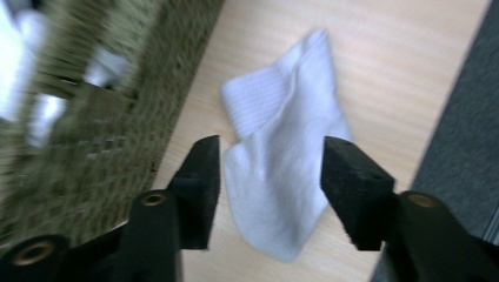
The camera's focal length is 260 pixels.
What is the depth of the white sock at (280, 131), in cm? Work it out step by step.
True size ≈ 12.1 cm
Edge pixels: (266, 68), (306, 239)
Size in pixels = √((306 − 266)² + (239 − 68)²) = 176 px
Depth = focal length × true size ÷ size in pixels = 260 × 12.1 ÷ 176 = 17.9 cm
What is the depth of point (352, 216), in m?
0.07
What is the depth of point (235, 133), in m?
0.17
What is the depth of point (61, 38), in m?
0.08
